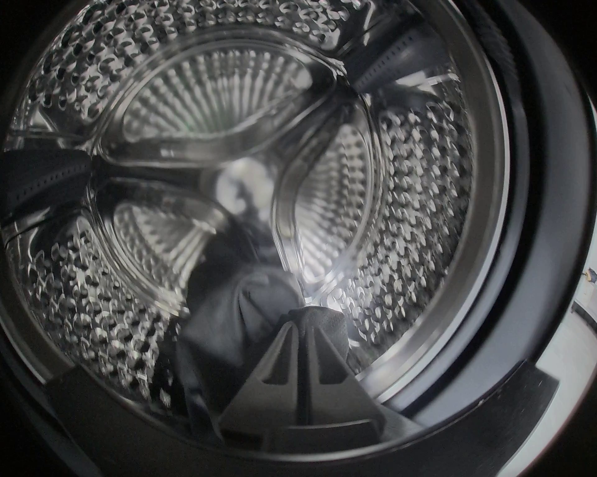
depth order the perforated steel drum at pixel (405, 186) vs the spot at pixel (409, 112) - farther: The perforated steel drum at pixel (405, 186)
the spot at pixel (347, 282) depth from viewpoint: 31.1 centimeters
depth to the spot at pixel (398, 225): 25.0 centimeters
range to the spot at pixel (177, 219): 19.1 centimeters
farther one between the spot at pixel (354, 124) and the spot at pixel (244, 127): The spot at pixel (354, 124)
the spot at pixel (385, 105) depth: 19.5 centimeters
